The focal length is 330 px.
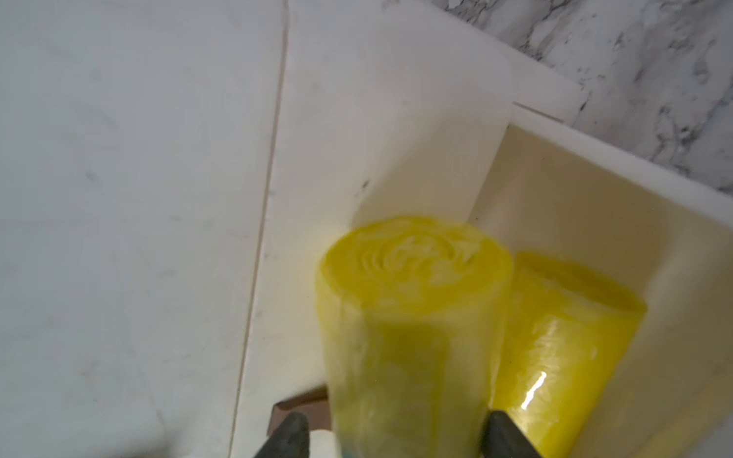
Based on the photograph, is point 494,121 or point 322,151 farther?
point 494,121

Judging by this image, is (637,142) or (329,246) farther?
(637,142)

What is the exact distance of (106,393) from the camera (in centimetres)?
8.1

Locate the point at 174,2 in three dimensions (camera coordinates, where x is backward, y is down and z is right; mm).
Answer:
(-53, -32, -29)

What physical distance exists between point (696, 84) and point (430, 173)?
0.119m

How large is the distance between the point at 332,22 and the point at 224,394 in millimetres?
101

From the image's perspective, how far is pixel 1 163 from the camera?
0.052 metres

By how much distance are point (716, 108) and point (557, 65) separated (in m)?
0.069

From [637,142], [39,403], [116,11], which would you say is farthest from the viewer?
[637,142]

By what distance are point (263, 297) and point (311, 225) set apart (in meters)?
0.023

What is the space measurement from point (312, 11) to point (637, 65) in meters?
0.152

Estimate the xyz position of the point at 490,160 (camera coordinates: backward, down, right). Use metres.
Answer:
(-0.115, -0.022, 0.044)

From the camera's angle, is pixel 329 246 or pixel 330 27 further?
pixel 329 246

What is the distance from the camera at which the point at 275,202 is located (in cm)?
7.8

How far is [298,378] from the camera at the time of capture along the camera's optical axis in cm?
12.0

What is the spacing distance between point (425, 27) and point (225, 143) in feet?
0.186

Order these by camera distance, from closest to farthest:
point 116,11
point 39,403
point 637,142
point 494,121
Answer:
point 116,11 → point 39,403 → point 494,121 → point 637,142

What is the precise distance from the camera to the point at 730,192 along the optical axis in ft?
0.383

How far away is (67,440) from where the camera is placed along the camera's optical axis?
0.271ft

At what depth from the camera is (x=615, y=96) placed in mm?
147

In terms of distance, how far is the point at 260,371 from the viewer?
4.22 inches

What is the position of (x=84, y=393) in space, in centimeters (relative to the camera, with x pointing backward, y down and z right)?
(-7.8, 3.5, -6.4)

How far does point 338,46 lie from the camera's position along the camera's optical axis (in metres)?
0.071
